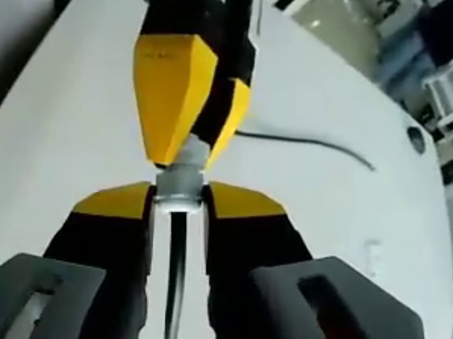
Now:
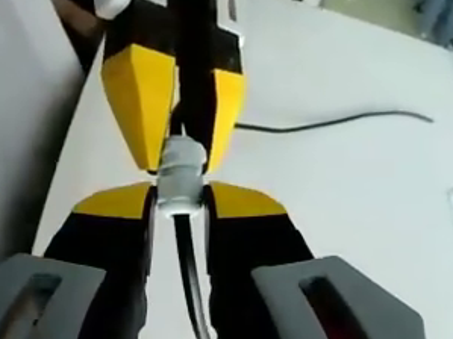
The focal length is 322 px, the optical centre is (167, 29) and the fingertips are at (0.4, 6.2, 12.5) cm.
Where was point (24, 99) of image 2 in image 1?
out of view
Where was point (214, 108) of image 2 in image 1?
[226, 114]
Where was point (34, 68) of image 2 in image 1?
out of view
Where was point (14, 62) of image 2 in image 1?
out of view
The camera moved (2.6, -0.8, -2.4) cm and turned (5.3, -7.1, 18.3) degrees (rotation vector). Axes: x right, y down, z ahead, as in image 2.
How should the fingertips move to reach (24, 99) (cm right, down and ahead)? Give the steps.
In image 1: out of view, so can't triangulate
Depth ≈ 32.5 cm
Right of the camera ≈ -15.8 cm
Down from the camera ≈ 7.8 cm
Offset = (right, down, depth) - fingertips = (-15.8, 7.8, 32.5) - (0.4, 6.2, 12.5) = (-16.2, 1.6, 20.0) cm
If I closed now, would that point be between the fingertips? no
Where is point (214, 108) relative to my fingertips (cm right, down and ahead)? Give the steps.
In image 1: (226, 114)
Lens distortion: small
Without the rotation = (226, 114) rotated by (-5.3, 7.1, -18.3) degrees = (301, 119)
Parallax in x = 301 - 214 = 87 px
Pixels from centre = 301 - 167 = 134 px
Depth = (focal length · move right - pixels from centre · move ahead) / parallax = (322 · 2.6 - 134 · (-2.4)) / 87 = (837.2 - (-321.6)) / 87 = 1158.8 / 87 = 13.3 cm
Right of the camera = (x - centre x) · depth / focal length = (214 - 167) · 13.3 / 322 = 1.9 cm
Down from the camera = (y - centre y) · depth / focal length = (108 - 29) · 13.3 / 322 = 3.3 cm
Offset = (right, down, depth) - fingertips = (1.9, 3.3, 13.3) - (0.4, 6.2, 12.5) = (1.5, -2.9, 0.8) cm
If I closed now, would that point be between the fingertips? no
